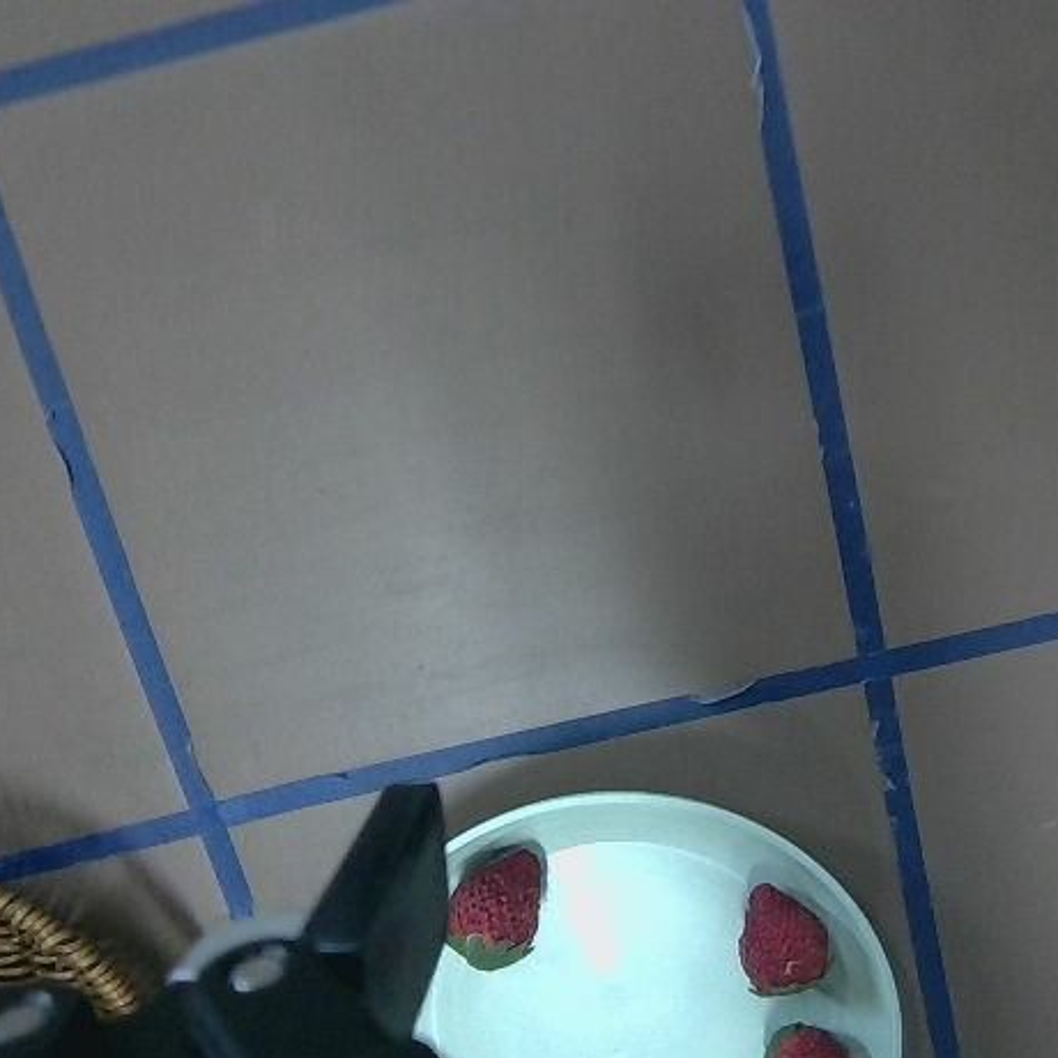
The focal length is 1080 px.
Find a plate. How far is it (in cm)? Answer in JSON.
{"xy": [631, 1006], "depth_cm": 38.9}
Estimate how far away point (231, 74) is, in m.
0.320
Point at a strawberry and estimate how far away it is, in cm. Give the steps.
Position in the image: (785, 941)
Edge pixels: (784, 895), (784, 992)
Apparent size = 992 - 895 = 97 px
Physical size ≈ 3.1 cm
Distance from the camera = focal length * physical size / apparent size = 1080 * 3.1 / 97 = 34.5 cm
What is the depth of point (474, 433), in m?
0.346
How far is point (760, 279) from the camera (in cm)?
33.7
